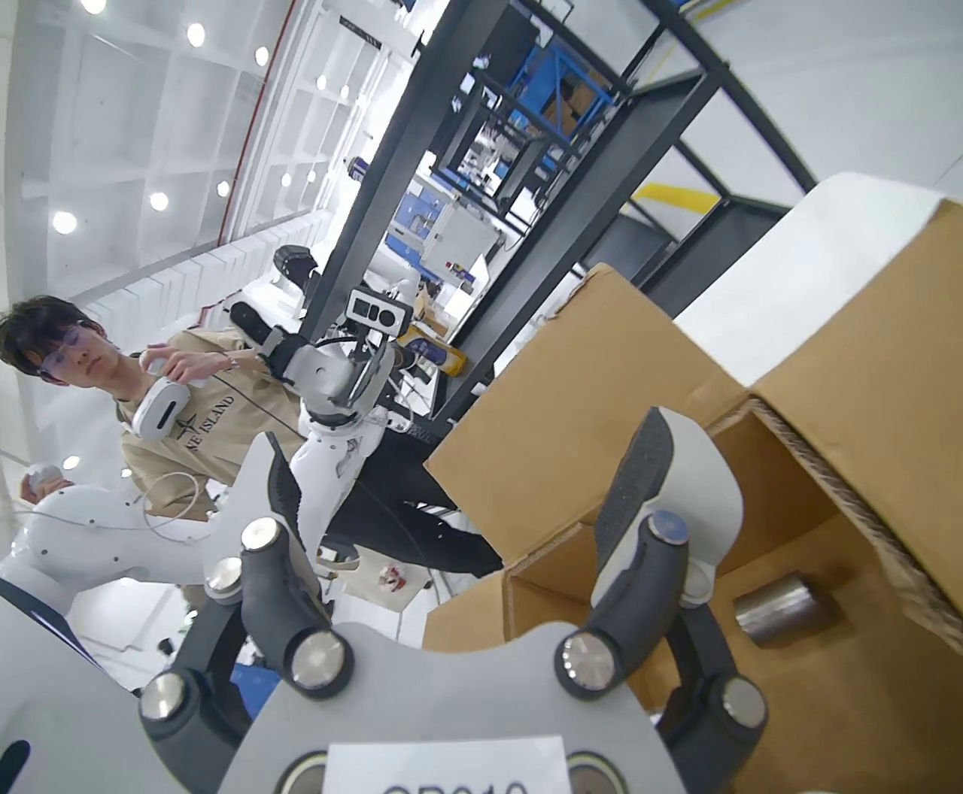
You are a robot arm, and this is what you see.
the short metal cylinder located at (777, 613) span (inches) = 2.2
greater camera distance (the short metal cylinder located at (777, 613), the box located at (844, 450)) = short metal cylinder
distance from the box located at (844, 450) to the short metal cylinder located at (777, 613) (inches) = 6.2
